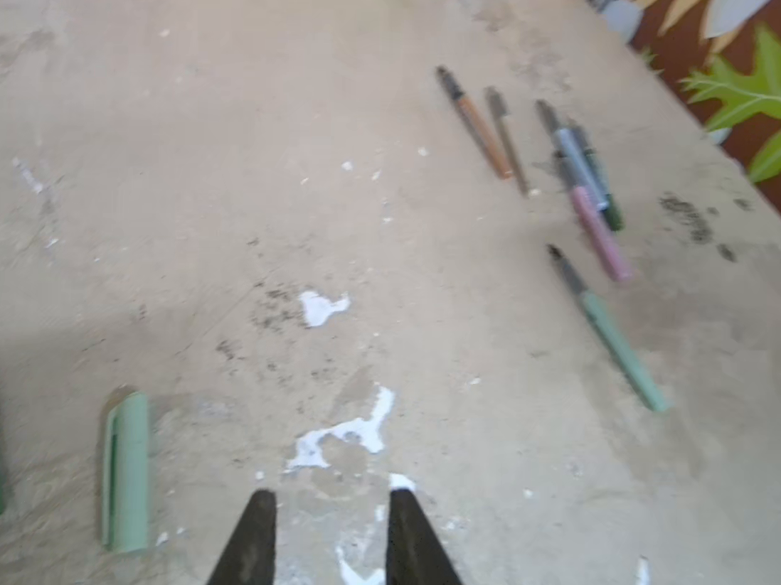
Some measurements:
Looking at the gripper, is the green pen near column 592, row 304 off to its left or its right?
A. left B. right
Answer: B.
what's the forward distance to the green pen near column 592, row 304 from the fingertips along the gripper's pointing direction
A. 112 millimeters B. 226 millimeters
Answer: B.
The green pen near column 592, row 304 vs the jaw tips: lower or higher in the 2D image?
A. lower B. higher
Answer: B.
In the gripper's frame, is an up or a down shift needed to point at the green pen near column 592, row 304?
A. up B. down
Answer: B.
